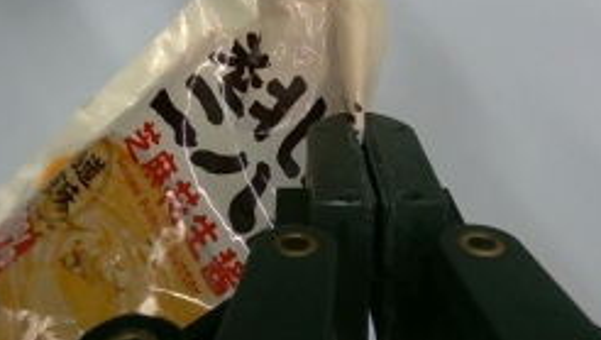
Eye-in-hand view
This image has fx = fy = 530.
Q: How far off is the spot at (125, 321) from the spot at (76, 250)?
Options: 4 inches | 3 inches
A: 3 inches
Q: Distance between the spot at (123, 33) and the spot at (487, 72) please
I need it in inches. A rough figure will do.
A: 6 inches.
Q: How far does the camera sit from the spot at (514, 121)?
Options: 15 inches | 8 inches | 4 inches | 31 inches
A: 8 inches
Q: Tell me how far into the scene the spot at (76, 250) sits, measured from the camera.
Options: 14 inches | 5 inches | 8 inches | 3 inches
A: 5 inches
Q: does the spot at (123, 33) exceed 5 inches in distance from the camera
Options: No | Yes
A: Yes
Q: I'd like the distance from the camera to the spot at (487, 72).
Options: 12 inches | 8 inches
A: 8 inches
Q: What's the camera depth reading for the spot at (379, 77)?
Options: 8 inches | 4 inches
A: 8 inches
